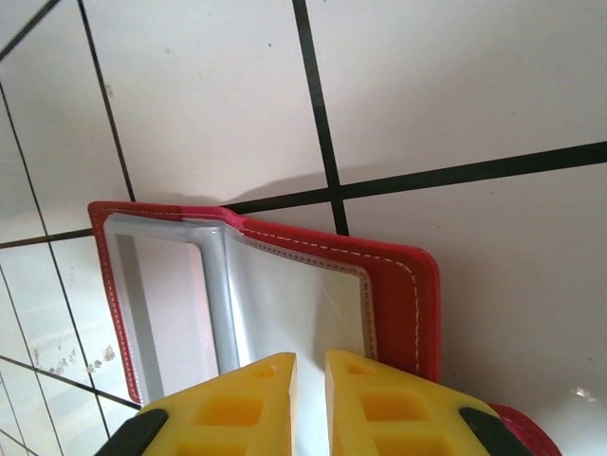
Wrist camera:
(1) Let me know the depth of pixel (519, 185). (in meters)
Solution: Approx. 0.079 meters
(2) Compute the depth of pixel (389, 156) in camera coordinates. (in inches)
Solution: Approx. 3.7 inches
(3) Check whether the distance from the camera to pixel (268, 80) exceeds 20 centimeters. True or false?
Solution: False
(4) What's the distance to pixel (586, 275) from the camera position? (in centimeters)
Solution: Approx. 7.6 centimeters
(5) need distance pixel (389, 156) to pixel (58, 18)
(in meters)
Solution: Approx. 0.161 meters
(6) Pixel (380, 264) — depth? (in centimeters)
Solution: Approx. 8.5 centimeters
